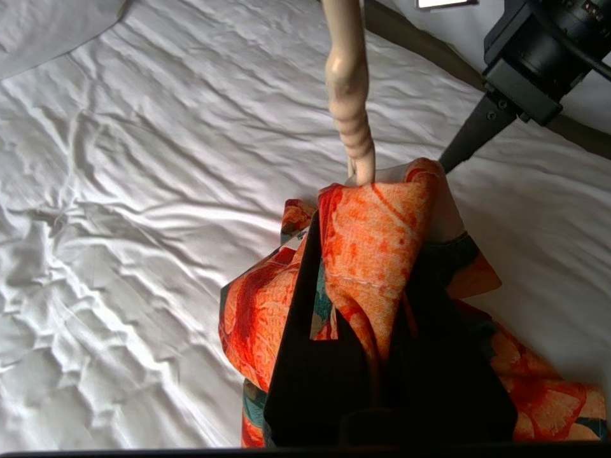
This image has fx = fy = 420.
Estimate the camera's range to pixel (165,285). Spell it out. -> Fifty-three centimetres
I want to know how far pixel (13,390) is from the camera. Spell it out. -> Forty-seven centimetres
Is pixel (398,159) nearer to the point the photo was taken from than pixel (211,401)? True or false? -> False
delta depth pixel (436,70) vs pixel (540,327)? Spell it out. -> Twenty-three centimetres
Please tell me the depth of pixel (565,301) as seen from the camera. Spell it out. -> Fifty centimetres
